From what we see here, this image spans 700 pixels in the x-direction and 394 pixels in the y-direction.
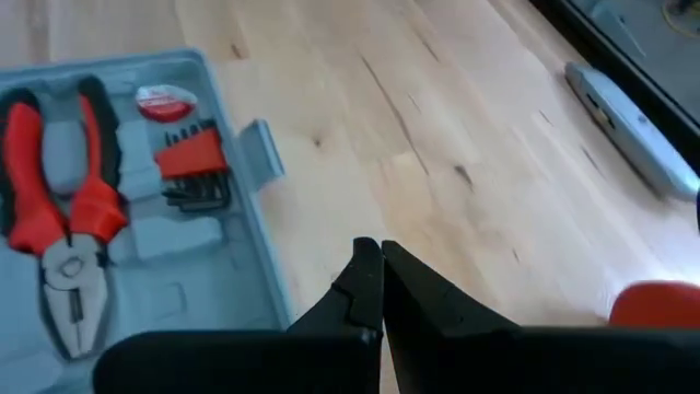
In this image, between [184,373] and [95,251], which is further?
[95,251]

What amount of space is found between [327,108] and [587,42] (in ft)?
0.91

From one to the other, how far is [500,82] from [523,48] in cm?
6.6

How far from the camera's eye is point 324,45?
29.3cm

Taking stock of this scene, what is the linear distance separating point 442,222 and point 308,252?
87 mm

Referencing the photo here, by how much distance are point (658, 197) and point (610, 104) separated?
3.24 inches

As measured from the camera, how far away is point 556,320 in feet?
0.68

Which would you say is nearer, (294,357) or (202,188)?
(294,357)

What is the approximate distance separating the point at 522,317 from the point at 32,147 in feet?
0.94

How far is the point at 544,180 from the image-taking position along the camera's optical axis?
0.26 m

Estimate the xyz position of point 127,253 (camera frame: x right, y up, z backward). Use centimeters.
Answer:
(-10.7, -2.7, -16.9)

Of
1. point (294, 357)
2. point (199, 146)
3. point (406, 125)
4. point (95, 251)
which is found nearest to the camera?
point (294, 357)

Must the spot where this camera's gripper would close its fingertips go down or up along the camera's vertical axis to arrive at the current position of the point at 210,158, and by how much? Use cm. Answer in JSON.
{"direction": "up", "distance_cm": 4.1}

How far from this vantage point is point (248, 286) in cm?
17.9

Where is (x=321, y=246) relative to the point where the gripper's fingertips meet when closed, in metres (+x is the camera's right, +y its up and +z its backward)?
(-0.027, -0.010, -0.095)

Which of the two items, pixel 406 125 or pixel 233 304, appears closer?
pixel 233 304

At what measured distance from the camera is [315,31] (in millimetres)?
301

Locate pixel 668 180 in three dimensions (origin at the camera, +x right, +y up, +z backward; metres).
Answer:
(0.233, 0.013, -0.258)

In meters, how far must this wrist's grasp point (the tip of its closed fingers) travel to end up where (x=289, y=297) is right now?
0.09

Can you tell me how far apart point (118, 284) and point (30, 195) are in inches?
2.44

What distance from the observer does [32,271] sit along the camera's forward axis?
154 millimetres

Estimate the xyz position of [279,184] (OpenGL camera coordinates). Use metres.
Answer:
(-0.044, 0.008, -0.220)

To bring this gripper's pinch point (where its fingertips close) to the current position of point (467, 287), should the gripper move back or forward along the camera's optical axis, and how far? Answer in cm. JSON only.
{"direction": "forward", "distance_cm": 9.8}

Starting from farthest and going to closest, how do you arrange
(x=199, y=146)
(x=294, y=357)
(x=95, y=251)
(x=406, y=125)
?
(x=406, y=125) → (x=199, y=146) → (x=95, y=251) → (x=294, y=357)

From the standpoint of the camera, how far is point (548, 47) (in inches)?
13.73

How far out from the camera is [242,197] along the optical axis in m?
0.20

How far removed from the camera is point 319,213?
21.5cm
